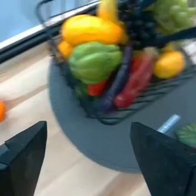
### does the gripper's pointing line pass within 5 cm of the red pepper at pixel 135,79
no

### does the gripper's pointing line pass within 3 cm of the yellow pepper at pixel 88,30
no

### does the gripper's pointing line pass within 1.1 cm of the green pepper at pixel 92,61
no

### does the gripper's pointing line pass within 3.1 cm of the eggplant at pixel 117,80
no

